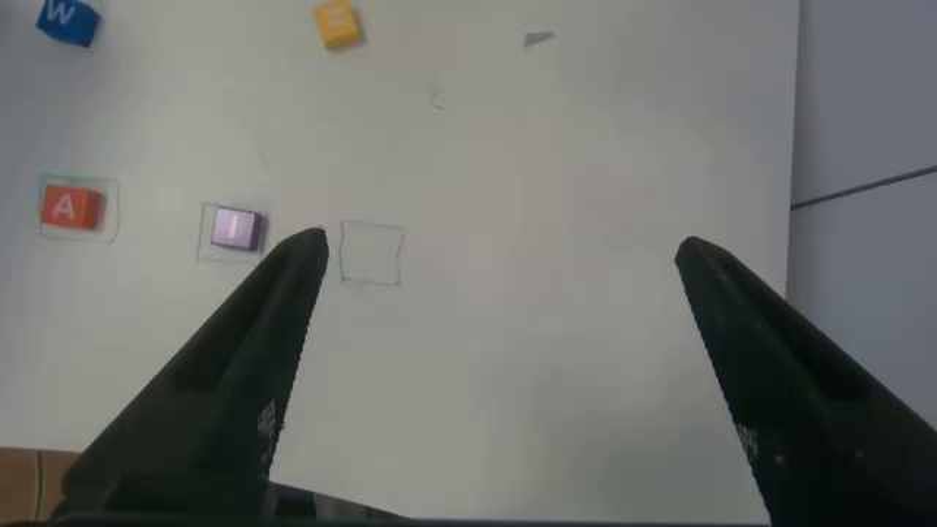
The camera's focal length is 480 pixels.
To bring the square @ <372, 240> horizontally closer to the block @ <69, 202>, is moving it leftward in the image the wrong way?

No.

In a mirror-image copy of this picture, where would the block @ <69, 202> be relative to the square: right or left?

Right.

